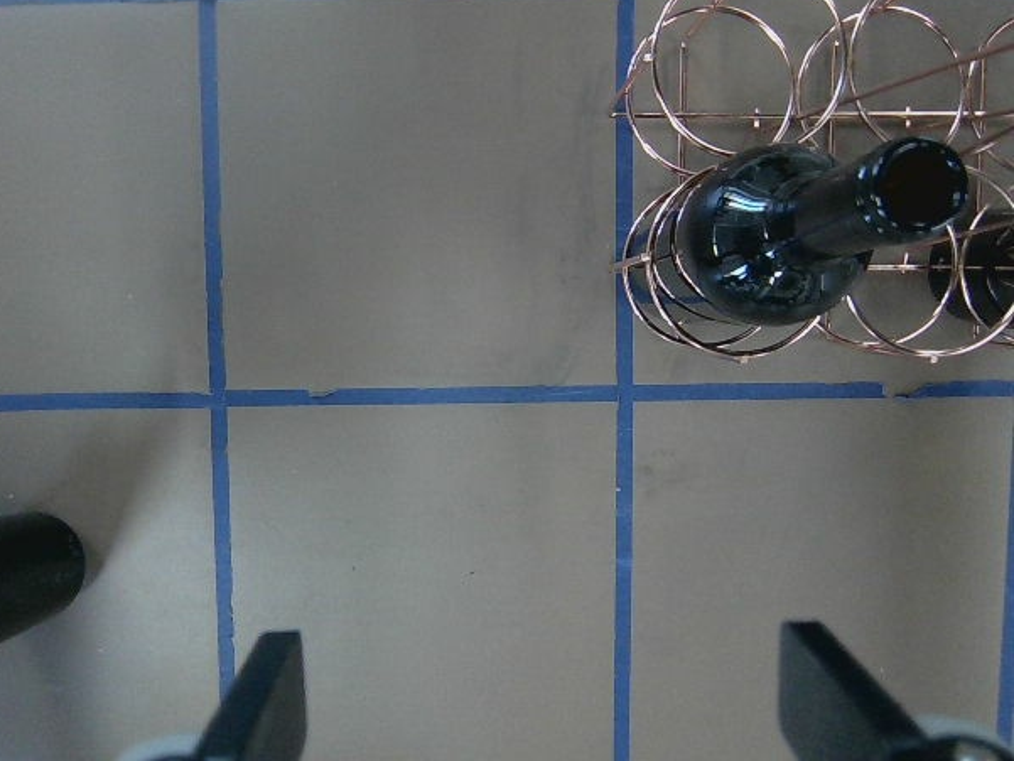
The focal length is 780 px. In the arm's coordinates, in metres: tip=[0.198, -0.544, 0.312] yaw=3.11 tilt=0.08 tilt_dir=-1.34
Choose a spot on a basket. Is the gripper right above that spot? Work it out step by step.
Basket: at (728, 44)
Where the gripper would land: (510, 443)
Error right in the picture ≈ 0.128 m
Error up in the picture ≈ 0.232 m
Picture right, in the arm's axes = (cos(yaw), sin(yaw)) = (cos(3.11), sin(3.11)) = (-1.000, 0.032)
Picture up, in the arm's axes = (-sin(yaw), cos(yaw)) = (-0.032, -1.000)
Move = error right * picture right + error up * picture up = 0.128 * (-1.000, 0.032) + 0.232 * (-0.032, -1.000) = (-0.135, -0.228) m
New position = tip + move = (0.198, -0.544) + (-0.135, -0.228) = (0.063, -0.772) m
Distance to move = sqrt((-0.135)^2 + (-0.228)^2) = 0.265 m
Lined up (within 0.02 m)? 0.265 >= 0.02, so no
